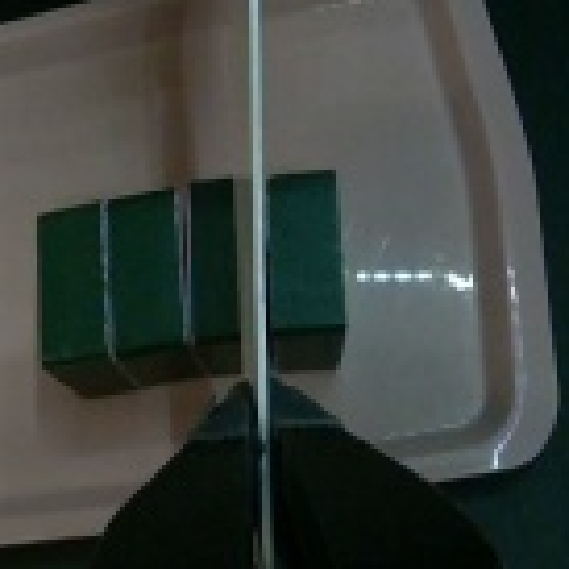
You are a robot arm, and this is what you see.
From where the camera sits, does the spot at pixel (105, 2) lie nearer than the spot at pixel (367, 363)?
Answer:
No
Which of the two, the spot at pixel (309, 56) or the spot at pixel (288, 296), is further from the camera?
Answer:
spot at pixel (309, 56)
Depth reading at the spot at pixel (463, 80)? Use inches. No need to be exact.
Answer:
10
